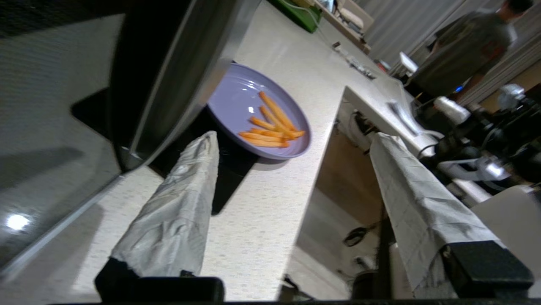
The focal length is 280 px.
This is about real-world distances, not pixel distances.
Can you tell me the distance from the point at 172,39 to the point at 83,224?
15.2 centimetres

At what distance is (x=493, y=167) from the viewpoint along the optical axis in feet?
1.924

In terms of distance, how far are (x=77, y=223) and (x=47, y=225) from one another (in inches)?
0.71

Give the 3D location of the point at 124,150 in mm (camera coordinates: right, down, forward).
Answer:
(-129, -5, 239)

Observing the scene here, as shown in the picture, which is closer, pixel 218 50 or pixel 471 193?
pixel 218 50

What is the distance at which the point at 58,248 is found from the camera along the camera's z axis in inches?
7.37

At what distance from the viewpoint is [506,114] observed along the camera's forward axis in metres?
0.567

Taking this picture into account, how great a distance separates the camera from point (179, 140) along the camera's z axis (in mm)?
319

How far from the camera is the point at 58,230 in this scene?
0.193 m

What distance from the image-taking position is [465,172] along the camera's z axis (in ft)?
2.084

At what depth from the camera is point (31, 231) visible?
183 millimetres

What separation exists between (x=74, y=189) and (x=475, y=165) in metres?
0.739

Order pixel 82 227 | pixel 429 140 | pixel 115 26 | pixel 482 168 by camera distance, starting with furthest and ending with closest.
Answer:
pixel 429 140
pixel 482 168
pixel 82 227
pixel 115 26

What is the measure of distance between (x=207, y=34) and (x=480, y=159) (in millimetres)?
674

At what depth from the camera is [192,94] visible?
19.5 cm

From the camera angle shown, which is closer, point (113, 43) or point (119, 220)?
point (113, 43)

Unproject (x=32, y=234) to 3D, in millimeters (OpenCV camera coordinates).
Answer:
(-161, 53, 182)

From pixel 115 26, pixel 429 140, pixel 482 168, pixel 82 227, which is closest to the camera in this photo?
pixel 115 26

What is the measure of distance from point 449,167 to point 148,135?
2.237 feet

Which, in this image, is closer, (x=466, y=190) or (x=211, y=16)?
(x=211, y=16)

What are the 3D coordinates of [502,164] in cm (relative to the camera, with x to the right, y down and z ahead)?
(48.9, 1.9, 57.7)

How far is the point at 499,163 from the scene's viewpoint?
0.581 metres

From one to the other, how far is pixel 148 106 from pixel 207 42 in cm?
7.2
